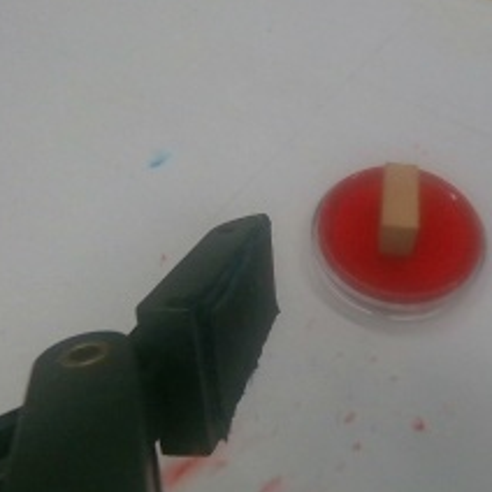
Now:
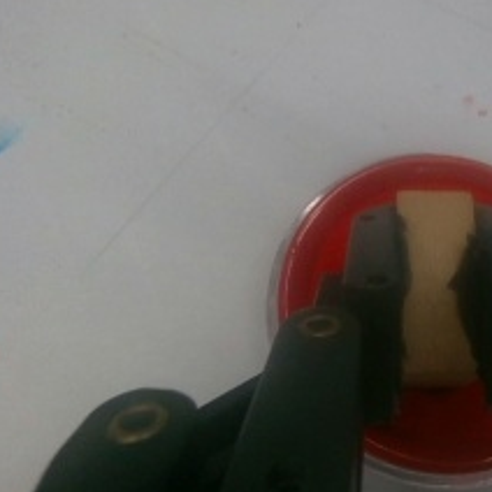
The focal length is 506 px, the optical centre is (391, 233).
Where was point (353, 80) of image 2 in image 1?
[351, 133]
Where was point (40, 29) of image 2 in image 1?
[174, 105]
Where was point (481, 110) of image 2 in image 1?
[422, 150]
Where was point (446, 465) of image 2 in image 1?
[402, 293]
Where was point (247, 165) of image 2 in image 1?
[294, 174]
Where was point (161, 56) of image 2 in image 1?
[243, 120]
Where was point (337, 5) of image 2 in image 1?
[340, 96]
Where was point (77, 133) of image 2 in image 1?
[200, 157]
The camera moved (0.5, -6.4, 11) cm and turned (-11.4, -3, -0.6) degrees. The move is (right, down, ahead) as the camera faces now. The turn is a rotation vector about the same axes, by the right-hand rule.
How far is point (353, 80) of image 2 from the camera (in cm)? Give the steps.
Same point in image 1: (351, 133)
Lens distortion: small
Without the rotation = (351, 133) rotated by (11.4, 3, 0.6) degrees = (378, 23)
Disparity in y = 23 - 80 = -57 px
Pixels from centre = 23 - 233 = -210 px
Depth = (focal length * move down - pixels from centre * move ahead) / disparity = (506 * (-6.4) - (-210) * 11) / (-57) = (-3238.4 - (-2310)) / (-57) = -928.4 / (-57) = 16.3 cm
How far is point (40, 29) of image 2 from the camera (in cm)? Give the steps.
Same point in image 1: (174, 105)
Lens distortion: small
Without the rotation = (174, 105) rotated by (11.4, 3, 0.6) degrees = (192, -8)
Disparity in x = 192 - 40 = 152 px
Pixels from centre = 192 - 391 = -199 px
Depth = (focal length * move right - pixels from centre * move ahead) / disparity = (506 * 0.5 - (-199) * 11) / 152 = (253 - (-2189)) / 152 = 2442 / 152 = 16.1 cm
